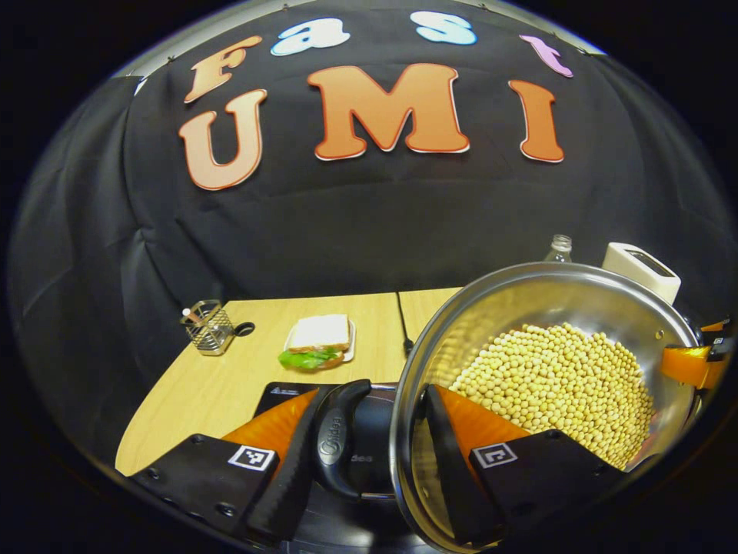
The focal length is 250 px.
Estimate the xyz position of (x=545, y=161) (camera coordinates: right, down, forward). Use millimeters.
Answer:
(427, -321, 409)

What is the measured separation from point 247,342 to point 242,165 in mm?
468

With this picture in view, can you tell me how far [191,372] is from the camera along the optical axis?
0.356 m

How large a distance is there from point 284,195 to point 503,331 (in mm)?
540

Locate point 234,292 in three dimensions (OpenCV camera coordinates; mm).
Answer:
(-453, 59, 728)

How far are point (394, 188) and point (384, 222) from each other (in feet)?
0.310

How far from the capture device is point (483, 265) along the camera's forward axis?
596 mm

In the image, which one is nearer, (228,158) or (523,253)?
(228,158)

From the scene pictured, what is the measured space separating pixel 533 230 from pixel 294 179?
61.3 centimetres

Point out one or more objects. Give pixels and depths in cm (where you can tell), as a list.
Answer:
- wire holder (208, 329)
- pot (539, 296): 18.4 cm
- counter (201, 392): 31.0 cm
- sandwich plate (316, 346): 37.4 cm
- induction cooktop (286, 394)

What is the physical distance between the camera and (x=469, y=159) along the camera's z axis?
449 mm

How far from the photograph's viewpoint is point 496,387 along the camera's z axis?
0.152 m

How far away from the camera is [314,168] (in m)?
0.487

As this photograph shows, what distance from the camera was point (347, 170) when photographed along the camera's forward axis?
1.606ft

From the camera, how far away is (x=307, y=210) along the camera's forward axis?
54.8 centimetres

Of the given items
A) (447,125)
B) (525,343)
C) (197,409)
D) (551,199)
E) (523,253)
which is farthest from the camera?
(523,253)

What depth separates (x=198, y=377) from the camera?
0.345 meters

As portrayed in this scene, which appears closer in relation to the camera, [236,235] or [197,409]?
[197,409]
